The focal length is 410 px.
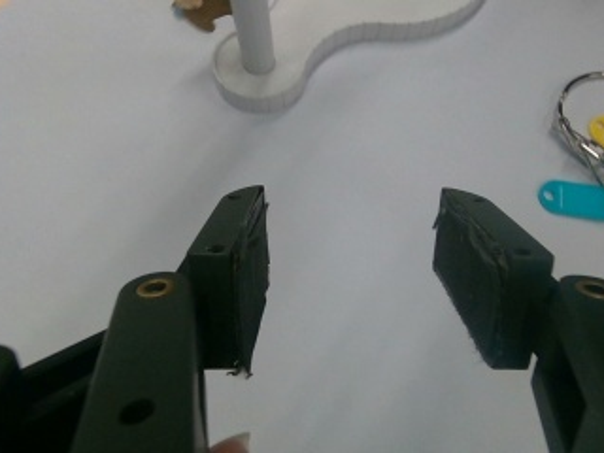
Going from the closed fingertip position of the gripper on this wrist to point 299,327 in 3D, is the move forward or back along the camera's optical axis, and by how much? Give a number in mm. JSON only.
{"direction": "forward", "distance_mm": 111}

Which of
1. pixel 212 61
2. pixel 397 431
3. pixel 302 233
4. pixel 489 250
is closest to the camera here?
pixel 489 250

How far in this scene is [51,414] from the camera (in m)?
0.064

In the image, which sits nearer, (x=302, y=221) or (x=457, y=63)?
(x=302, y=221)

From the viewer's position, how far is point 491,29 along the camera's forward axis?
0.281 m

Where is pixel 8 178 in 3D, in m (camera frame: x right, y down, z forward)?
(-0.171, -0.028, 0.249)

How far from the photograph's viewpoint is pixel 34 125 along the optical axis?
26.0 cm

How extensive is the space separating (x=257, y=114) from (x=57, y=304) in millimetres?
156

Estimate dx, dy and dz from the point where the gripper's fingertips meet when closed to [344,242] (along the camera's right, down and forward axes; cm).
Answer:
(1.3, 1.4, 12.6)

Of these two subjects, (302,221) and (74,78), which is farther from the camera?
(74,78)

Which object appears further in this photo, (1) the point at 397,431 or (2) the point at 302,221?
(2) the point at 302,221

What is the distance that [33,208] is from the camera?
0.242m

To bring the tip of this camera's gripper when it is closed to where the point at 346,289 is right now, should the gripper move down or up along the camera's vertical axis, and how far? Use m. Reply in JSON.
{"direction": "down", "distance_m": 0.039}

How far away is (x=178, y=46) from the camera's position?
278mm

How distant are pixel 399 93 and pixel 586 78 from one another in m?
0.130

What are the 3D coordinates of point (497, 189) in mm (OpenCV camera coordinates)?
(119, -22, 242)

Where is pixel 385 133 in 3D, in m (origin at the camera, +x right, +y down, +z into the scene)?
(0.053, -0.059, 0.256)

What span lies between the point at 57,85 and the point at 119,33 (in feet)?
0.177

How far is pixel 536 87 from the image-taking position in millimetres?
265

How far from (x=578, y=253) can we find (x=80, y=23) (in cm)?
35.1

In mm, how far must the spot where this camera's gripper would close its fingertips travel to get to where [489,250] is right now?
39

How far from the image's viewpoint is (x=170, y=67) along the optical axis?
0.273m

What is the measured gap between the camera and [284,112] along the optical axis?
0.261m

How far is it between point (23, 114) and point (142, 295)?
0.820 ft

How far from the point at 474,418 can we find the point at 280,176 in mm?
169

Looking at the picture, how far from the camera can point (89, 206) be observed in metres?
0.242

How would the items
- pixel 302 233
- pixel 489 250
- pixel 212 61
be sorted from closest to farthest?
pixel 489 250 < pixel 302 233 < pixel 212 61
